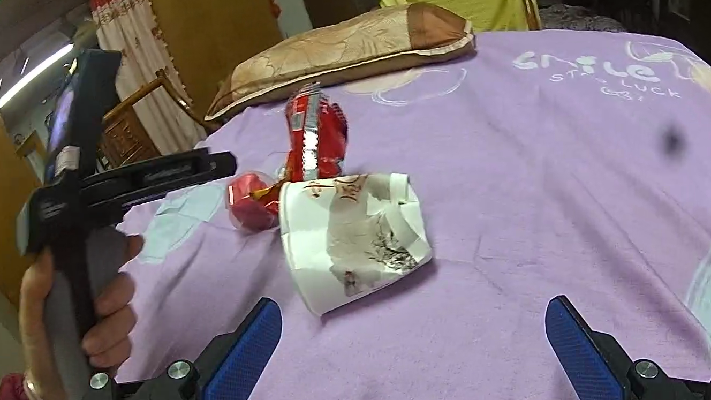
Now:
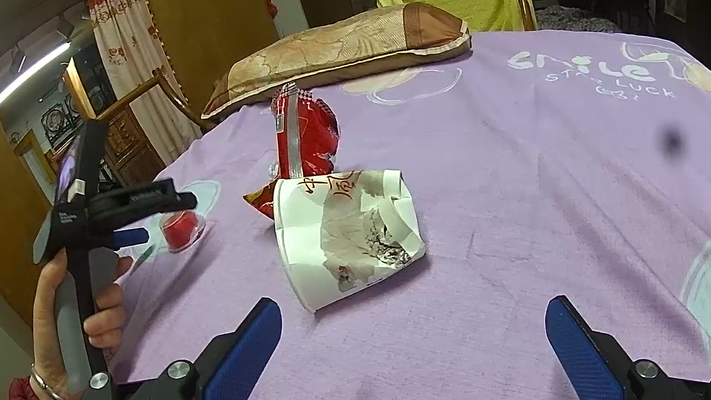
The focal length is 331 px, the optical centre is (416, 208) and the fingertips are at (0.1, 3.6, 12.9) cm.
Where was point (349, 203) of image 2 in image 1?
[355, 207]
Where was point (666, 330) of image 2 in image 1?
[670, 334]
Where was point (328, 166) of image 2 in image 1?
[335, 170]
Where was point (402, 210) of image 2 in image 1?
[409, 215]
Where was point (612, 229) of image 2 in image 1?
[617, 232]
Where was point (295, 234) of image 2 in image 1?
[302, 238]
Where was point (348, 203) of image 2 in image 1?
[354, 206]
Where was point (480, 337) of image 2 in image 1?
[485, 341]
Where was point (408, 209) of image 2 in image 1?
[415, 213]
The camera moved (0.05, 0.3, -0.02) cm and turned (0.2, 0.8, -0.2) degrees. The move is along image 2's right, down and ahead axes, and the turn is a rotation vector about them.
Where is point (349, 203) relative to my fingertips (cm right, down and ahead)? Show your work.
Match in image 1: (355, 207)
Lens distortion: small
Without the rotation = (355, 207) rotated by (-0.2, -0.8, 0.2) degrees = (350, 208)
Parallax in y = 208 - 203 = 5 px, too small to triangulate
Depth by eye ≈ 20.7 cm
Right of the camera = (x - centre x) * depth / focal length = (349 - 416) * 20.7 / 331 = -4.2 cm
Down from the camera = (y - centre y) * depth / focal length = (203 - 208) * 20.7 / 331 = -0.3 cm
Offset = (right, down, depth) - fingertips = (-4.2, -0.3, 20.7) - (0.1, 3.6, 12.9) = (-4.3, -3.9, 7.8) cm
Between the fingers? no
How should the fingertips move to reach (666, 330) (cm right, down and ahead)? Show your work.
Match in image 1: (670, 334)
Lens distortion: too large to triangulate
Depth by eye ≈ 12.6 cm
Right of the camera ≈ 13.0 cm
Down from the camera ≈ 6.3 cm
Offset = (right, down, depth) - fingertips = (13.0, 6.3, 12.6) - (0.1, 3.6, 12.9) = (12.9, 2.7, -0.3) cm
Between the fingers? no
